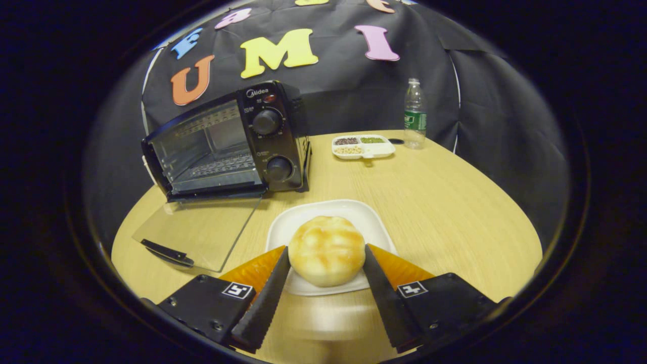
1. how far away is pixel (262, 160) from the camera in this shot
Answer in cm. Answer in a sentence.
Its depth is about 22.1 cm.
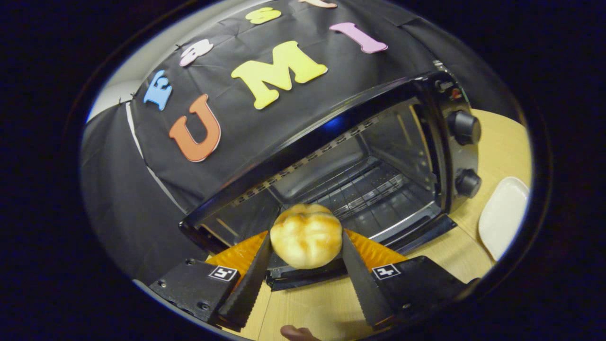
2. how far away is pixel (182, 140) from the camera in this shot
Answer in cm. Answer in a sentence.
Its depth is about 57.1 cm.
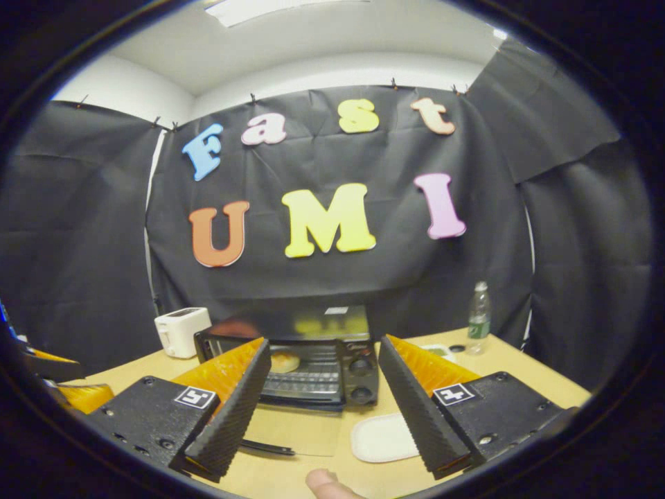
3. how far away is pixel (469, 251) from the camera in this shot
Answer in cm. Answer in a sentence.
Its depth is about 77.9 cm.
